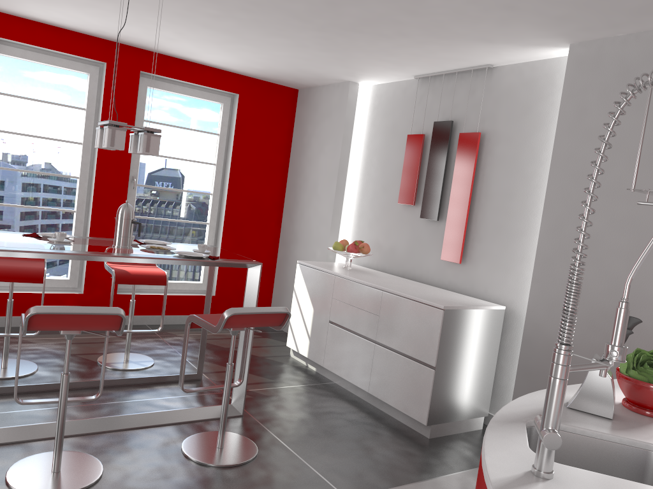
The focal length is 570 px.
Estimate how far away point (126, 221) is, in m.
3.376
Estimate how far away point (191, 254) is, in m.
3.425
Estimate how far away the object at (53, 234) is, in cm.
347.0
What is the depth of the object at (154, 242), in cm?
382.5
